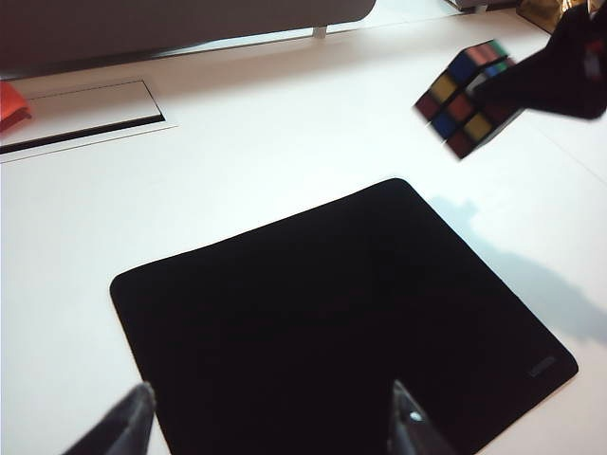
From the lens, point column 108, row 281 is about 15.9 inches away.
From the look of it, the cube at column 467, row 100 is 12.3 inches from the camera.
The range from the camera to point column 253, row 275 is 16.8 inches.
Of the pair point column 215, row 170 and point column 553, row 428, the one farther out is point column 215, row 170.
Out of point column 332, row 128 and point column 480, row 339, the one further from the camera is point column 332, row 128.
From where the picture was taken, point column 374, row 280 is about 17.6 inches away.
The actual distance between the cube at column 467, row 100 and point column 253, row 275 is close to 9.8 inches.
